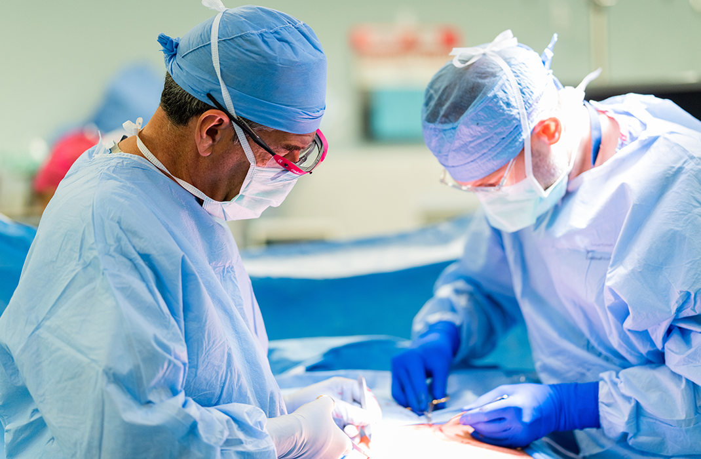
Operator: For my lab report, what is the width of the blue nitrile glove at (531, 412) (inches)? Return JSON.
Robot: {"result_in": 3.5}
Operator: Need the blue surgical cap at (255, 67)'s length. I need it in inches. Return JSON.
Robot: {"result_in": 9.5}
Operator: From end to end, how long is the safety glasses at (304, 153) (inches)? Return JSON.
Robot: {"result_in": 7.7}
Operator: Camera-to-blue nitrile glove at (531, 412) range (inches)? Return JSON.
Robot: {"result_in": 49.9}
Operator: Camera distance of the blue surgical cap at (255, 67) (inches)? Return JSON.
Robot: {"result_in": 42.4}
